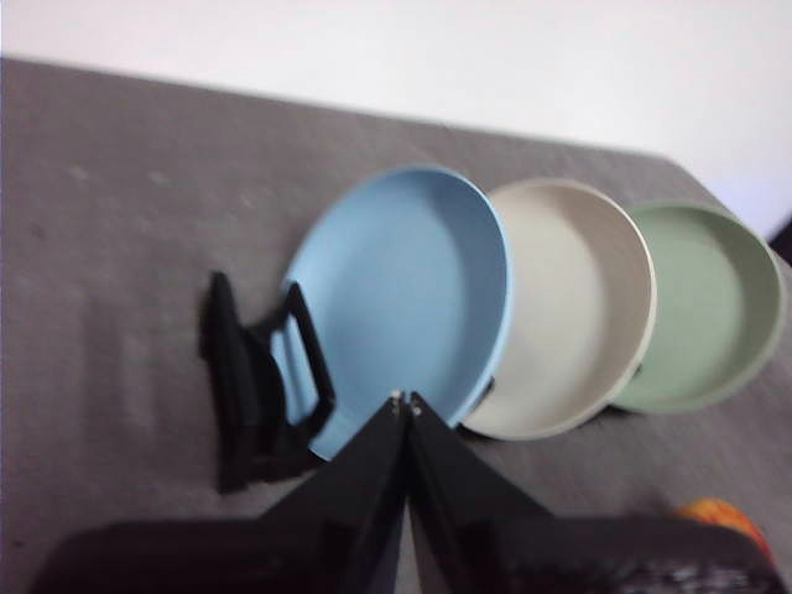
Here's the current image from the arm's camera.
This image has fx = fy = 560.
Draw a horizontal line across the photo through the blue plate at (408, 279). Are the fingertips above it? No.
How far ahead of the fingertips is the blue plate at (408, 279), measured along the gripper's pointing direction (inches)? Something like 10.1 inches.
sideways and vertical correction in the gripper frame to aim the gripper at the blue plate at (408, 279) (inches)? Go 0.1 inches right and 2.1 inches down.
